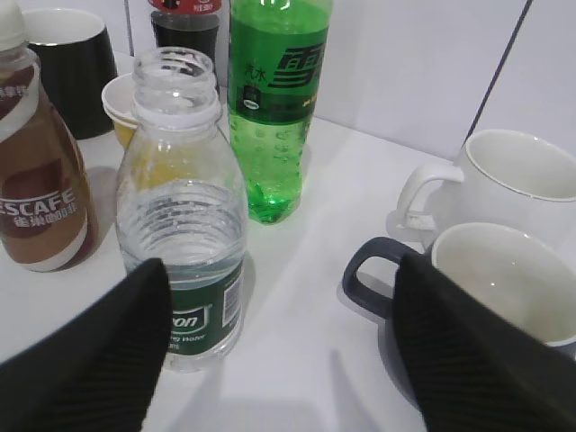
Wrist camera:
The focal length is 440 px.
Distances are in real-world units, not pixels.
(1) Between pixel <200, 49> and pixel <107, 158>, how far is it?
Solution: 126 mm
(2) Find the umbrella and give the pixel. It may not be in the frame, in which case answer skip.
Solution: skip
(3) How far is it from the grey-handled mug at <491, 278> over to pixel <175, 377>? It may not be in the frame, in which case answer skip.
Solution: 179 mm
(4) What's the z-distance of pixel <418, 37> from the camera?
Solution: 386 mm
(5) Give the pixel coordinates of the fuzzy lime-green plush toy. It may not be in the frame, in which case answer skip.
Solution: skip
